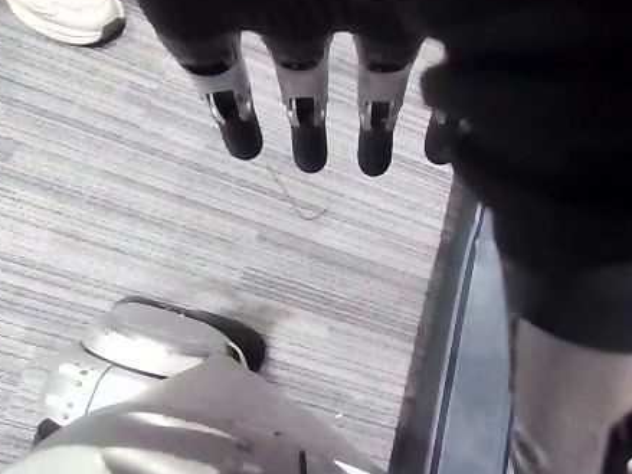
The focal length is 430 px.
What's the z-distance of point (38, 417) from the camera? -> approx. 514 mm
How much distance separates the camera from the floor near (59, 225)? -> approx. 569 mm
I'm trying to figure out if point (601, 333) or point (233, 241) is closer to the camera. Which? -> point (601, 333)
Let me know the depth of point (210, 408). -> approx. 157 mm
